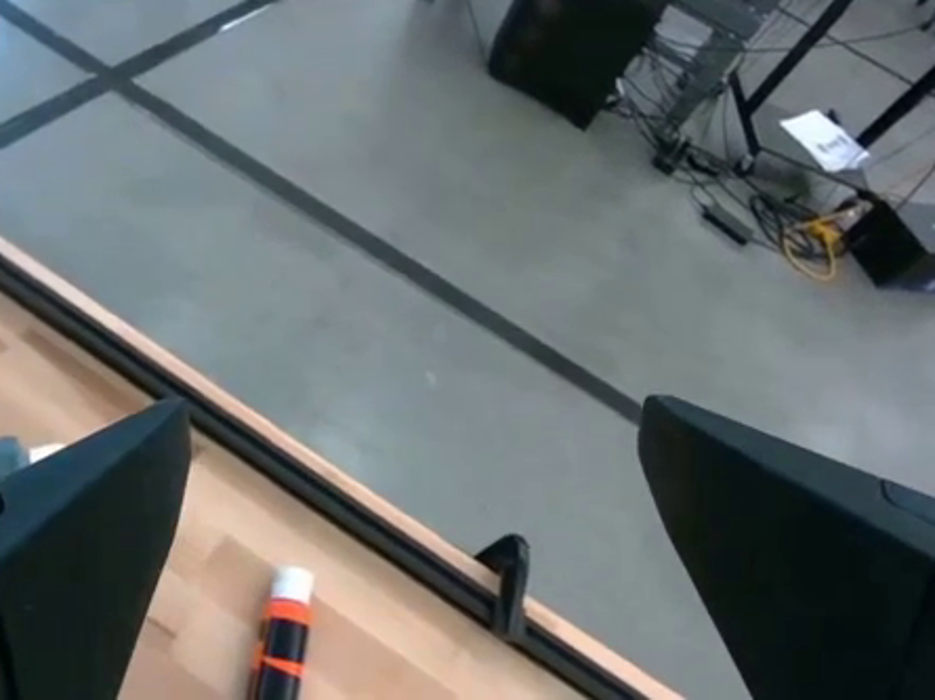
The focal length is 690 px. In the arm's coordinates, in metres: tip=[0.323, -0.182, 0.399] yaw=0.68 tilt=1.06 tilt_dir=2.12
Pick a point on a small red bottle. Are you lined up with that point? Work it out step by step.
Small red bottle: at (278, 637)
Where the gripper would land, going straight down: below the image
Error right in the image ≈ 0.021 m
Error up in the image ≈ 0.061 m
Image right, in the arm's axes = (cos(yaw), sin(yaw)) = (cos(0.68), sin(0.68)) = (0.778, 0.629)
Image up, in the arm's axes = (-sin(yaw), cos(yaw)) = (-0.629, 0.778)
Move = error right × image right + error up × image up = 0.021 × (0.778, 0.629) + 0.061 × (-0.629, 0.778) = (-0.022, 0.061) m
New position = tip + move = (0.323, -0.182) + (-0.022, 0.061) = (0.301, -0.121) m
Length of the move = √((-0.022)² + 0.061²) = 0.065 m
Lined up (within 0.02 m)? 0.065 ≥ 0.02, so no
